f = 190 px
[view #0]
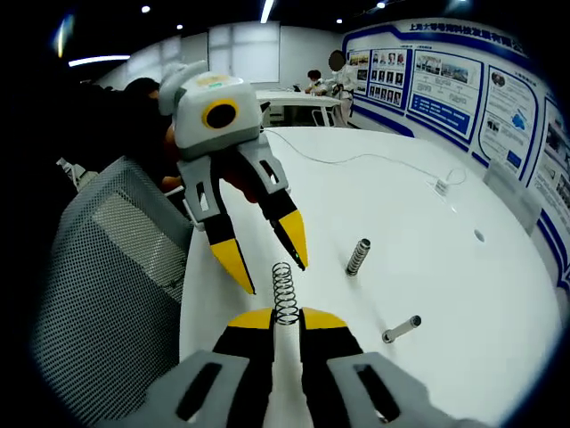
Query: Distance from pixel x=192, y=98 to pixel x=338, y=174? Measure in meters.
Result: That's roughly 0.37 meters.
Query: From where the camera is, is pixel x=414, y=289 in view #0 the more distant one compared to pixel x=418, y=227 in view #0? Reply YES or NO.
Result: NO
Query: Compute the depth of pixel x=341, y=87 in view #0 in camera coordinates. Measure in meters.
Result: Pixel x=341, y=87 in view #0 sits about 2.02 meters away.
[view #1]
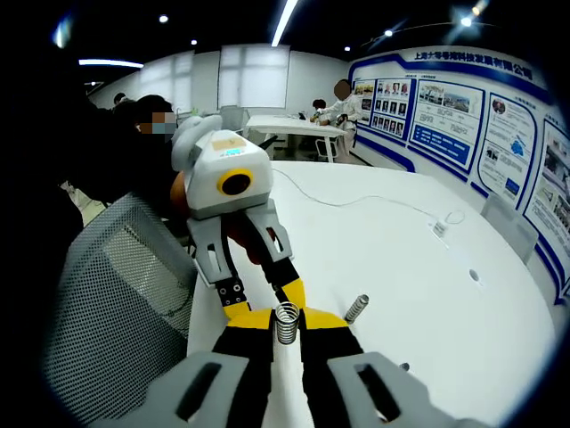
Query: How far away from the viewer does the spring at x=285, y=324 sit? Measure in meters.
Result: About 0.11 meters.
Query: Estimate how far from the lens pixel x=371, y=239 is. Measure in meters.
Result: That's 0.38 meters.
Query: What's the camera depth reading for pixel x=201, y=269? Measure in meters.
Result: About 0.14 meters from the camera.
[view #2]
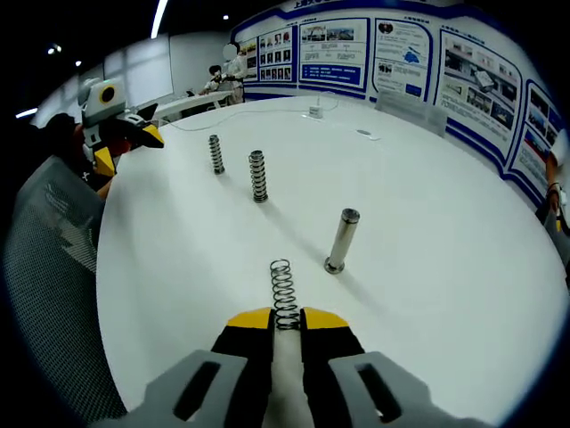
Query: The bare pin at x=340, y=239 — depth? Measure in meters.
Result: The depth is 0.12 meters.
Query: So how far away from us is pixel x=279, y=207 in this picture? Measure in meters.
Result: Roughly 0.20 meters from the viewpoint.
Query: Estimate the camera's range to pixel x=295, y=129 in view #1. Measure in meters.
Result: 1.95 meters or so.
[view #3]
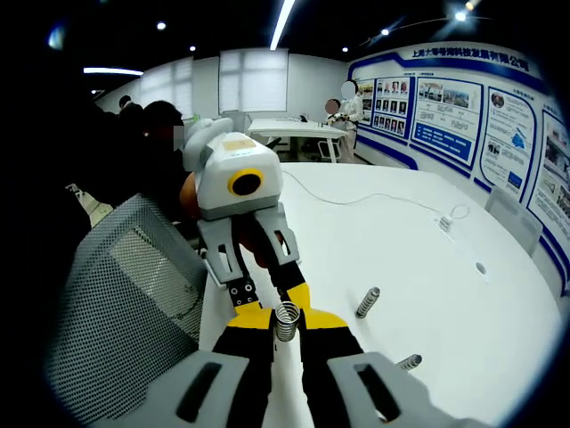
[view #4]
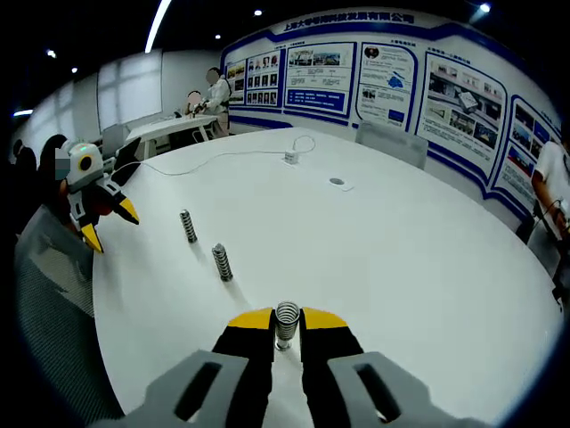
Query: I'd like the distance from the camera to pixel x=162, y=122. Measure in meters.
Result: It's about 2.19 meters away.
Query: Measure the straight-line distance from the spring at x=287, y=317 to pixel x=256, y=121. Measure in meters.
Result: Roughly 3.82 meters.
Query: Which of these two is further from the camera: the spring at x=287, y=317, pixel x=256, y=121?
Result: Pixel x=256, y=121, I'd say.
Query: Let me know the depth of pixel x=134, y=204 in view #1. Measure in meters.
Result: Looks like 0.19 meters.
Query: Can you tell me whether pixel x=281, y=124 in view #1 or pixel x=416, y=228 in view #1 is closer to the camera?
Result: I'd say pixel x=416, y=228 in view #1.
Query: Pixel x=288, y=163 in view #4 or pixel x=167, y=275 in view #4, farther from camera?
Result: The more distant is pixel x=288, y=163 in view #4.
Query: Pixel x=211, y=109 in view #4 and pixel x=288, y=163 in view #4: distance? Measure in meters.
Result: Roughly 2.29 meters in a straight line.
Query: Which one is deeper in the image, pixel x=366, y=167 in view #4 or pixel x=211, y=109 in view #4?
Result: The farther one is pixel x=211, y=109 in view #4.
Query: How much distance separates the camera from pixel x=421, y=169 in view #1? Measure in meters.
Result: Looks like 2.13 meters.
